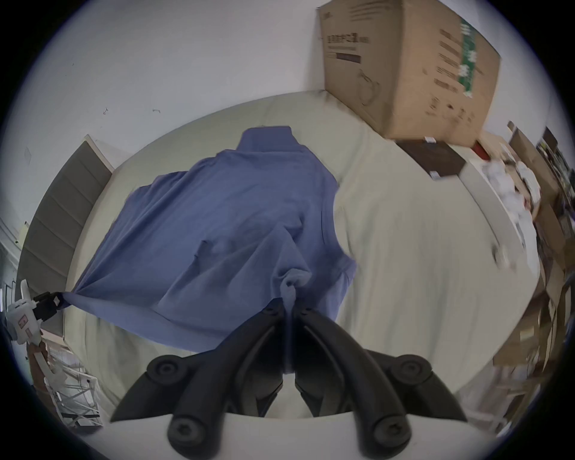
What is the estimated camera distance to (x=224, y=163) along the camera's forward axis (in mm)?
373

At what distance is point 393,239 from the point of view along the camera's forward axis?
0.23m

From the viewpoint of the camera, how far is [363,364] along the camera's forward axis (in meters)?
0.04

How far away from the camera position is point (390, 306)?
186 mm

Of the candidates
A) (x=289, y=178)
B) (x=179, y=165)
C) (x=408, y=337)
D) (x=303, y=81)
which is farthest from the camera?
(x=303, y=81)

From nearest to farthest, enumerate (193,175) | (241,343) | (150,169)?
(241,343)
(193,175)
(150,169)

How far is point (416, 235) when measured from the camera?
9.05 inches

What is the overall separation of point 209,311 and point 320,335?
179 mm

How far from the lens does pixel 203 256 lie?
0.24 m

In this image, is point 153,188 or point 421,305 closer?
point 421,305

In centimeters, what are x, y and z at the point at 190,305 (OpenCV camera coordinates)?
(-13.2, 10.2, 19.3)

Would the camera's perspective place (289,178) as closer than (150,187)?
Yes

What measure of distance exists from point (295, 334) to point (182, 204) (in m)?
0.36

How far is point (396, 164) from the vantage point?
0.32 m

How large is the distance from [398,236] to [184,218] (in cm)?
39.3

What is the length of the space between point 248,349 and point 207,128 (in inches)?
30.61

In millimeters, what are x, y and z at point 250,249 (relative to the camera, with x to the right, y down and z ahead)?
(-53, 28, 236)

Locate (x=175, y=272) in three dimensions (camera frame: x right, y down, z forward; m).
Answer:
(-0.183, 0.070, 0.233)

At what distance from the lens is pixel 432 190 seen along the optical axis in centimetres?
27.2

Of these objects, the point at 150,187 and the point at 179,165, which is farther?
the point at 179,165

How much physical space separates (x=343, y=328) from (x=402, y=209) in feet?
0.73

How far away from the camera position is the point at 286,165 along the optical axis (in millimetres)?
339

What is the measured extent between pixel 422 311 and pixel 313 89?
997 millimetres
